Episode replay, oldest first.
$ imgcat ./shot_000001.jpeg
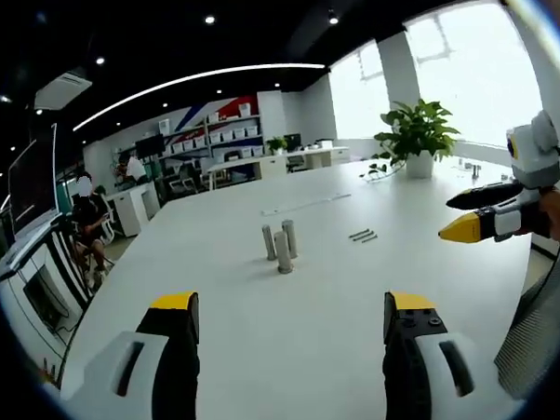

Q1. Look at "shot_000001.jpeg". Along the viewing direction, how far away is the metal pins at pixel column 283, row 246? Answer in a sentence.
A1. The metal pins at pixel column 283, row 246 have a depth from the camera of 28.8 centimetres.

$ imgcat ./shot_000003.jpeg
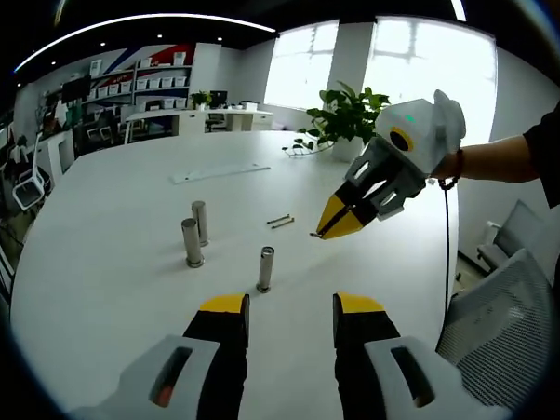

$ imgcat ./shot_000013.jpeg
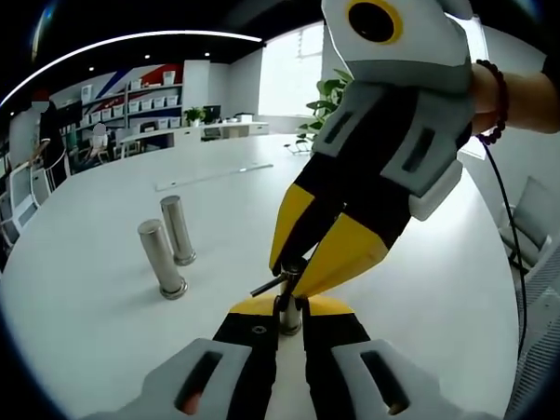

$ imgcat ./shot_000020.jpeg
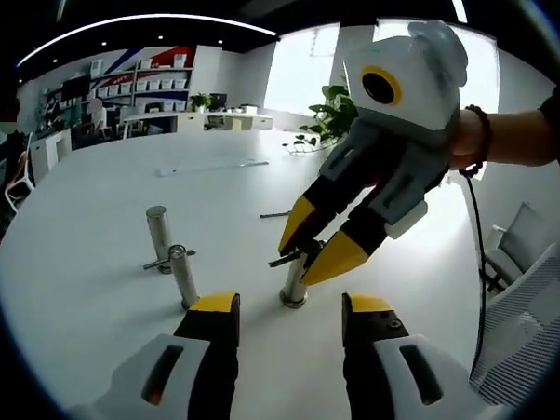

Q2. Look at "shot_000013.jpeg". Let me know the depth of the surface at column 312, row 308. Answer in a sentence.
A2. The image puts the surface at column 312, row 308 at a depth of 8.7 centimetres.

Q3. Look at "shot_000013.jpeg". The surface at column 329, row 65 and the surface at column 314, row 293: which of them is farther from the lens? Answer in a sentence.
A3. Checking the surface at column 329, row 65 against the surface at column 314, row 293, the farther from the camera turns out to be the surface at column 329, row 65.

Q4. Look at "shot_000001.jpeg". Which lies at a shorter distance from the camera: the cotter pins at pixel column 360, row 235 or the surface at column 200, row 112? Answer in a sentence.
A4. Looking at the cotter pins at pixel column 360, row 235 and the surface at column 200, row 112, what sits nearer the lens is the cotter pins at pixel column 360, row 235.

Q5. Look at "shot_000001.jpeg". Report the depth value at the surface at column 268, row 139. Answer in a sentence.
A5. The surface at column 268, row 139 lies at roughly 540.5 centimetres from the camera.

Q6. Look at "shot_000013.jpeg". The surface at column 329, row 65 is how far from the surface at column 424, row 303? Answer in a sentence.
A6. The distance from the surface at column 424, row 303 to the surface at column 329, row 65 is 319.8 centimetres.

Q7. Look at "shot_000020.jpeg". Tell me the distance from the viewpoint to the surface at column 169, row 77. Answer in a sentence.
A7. The surface at column 169, row 77 appears at a camera distance of 357.2 centimetres.

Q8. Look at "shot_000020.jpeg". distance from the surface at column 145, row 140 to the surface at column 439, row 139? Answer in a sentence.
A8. distance from the surface at column 145, row 140 to the surface at column 439, row 139 is roughly 93.0 centimetres

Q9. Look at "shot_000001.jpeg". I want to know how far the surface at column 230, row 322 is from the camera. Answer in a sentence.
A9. The distance between the lens and the surface at column 230, row 322 is 21.4 centimetres.

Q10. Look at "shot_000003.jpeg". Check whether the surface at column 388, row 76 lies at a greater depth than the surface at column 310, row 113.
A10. Yes.

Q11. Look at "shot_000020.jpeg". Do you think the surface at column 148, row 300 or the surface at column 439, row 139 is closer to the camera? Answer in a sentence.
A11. Of the surface at column 148, row 300 and the surface at column 439, row 139, the camera is closer to the surface at column 439, row 139.

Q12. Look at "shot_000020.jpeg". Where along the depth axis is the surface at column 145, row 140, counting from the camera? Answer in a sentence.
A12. Seen from the camera, the surface at column 145, row 140 lies at a depth of 66.5 centimetres.

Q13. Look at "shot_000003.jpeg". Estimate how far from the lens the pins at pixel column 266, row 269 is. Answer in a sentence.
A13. The range from the camera to the pins at pixel column 266, row 269 is 20.6 centimetres.

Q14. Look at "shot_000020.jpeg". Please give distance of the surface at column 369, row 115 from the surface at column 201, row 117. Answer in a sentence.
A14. The actual distance between the surface at column 369, row 115 and the surface at column 201, row 117 is close to 301.3 centimetres.

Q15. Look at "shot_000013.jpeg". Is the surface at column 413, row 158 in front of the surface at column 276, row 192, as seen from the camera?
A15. Yes.

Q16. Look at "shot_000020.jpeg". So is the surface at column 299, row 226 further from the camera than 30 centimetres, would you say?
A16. No.

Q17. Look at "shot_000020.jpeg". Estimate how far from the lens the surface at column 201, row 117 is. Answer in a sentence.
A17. Along the camera's viewing axis, the surface at column 201, row 117 is 254.0 centimetres out.

